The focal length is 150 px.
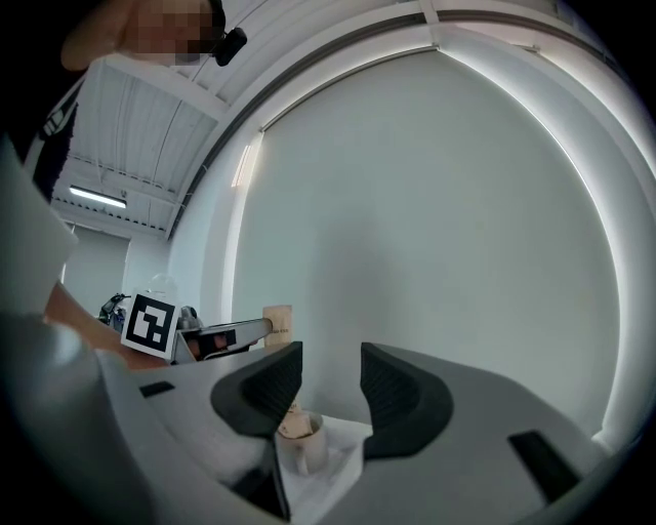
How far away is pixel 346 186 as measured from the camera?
51.2 cm

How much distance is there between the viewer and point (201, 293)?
65.4 cm

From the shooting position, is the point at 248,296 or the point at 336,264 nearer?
the point at 336,264

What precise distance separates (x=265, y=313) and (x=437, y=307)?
0.360 meters

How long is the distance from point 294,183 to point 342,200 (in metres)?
0.310

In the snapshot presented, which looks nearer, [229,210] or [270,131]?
[229,210]

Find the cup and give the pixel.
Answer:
[304,442]

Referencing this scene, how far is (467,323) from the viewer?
10.53 inches

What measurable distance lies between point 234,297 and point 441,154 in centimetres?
107.9

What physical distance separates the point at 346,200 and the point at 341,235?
0.415 ft

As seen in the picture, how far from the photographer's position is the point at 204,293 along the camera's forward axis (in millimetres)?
664

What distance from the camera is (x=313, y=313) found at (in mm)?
482

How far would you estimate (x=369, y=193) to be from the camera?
46.1 centimetres

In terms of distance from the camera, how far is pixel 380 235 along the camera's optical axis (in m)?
0.418

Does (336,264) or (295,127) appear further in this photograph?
(295,127)

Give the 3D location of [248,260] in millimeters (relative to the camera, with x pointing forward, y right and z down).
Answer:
(736, -417, -17)

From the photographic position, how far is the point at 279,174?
2.495 ft

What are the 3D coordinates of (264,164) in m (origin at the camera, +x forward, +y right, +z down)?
(0.899, -0.444, -0.677)
